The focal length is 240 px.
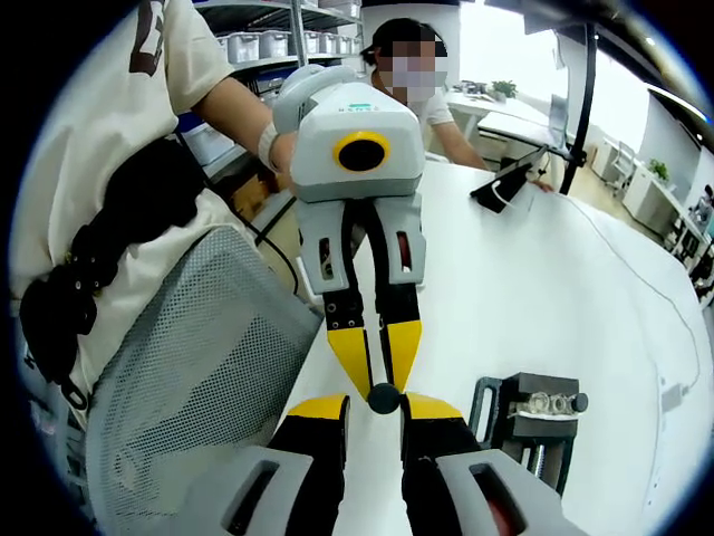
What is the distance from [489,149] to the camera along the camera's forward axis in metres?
2.454

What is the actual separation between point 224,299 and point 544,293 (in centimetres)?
39.6

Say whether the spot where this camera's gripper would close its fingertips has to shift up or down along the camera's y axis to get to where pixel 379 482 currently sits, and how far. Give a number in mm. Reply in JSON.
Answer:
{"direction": "down", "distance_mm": 122}

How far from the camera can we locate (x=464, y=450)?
6.0 cm

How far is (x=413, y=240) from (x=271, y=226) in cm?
160.3

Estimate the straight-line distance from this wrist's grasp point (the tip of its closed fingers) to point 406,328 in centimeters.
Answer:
4.0

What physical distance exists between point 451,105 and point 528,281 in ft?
6.180

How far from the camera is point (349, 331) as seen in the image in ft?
0.427

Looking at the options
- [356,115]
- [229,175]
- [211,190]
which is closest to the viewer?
[356,115]

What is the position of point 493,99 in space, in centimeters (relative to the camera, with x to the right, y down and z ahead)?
(149.1, -219.6, 189.9)

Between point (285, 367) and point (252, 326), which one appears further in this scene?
point (285, 367)

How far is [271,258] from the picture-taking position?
1.392 meters

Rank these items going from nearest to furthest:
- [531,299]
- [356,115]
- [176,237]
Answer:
[356,115] < [176,237] < [531,299]

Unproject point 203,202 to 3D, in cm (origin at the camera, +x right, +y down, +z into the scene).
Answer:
(-16.6, -8.1, 18.6)

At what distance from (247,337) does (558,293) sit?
41.2 cm

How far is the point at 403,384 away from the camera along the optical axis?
128 millimetres

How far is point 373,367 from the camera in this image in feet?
0.776

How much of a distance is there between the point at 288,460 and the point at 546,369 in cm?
28.2

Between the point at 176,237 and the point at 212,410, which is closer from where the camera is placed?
the point at 176,237

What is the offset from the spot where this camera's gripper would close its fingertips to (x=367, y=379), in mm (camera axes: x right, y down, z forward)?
(-5, -7, 2)

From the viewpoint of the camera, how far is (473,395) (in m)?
0.206

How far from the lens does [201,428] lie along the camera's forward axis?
0.166 m

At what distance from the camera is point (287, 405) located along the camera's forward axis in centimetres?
21.6

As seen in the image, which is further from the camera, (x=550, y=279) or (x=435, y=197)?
(x=435, y=197)

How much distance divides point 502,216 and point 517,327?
234 mm

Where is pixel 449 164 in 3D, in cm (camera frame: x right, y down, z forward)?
(20.3, -30.1, 52.4)

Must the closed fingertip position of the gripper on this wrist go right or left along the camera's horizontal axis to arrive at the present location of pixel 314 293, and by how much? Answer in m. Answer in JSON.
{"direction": "left", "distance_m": 0.036}
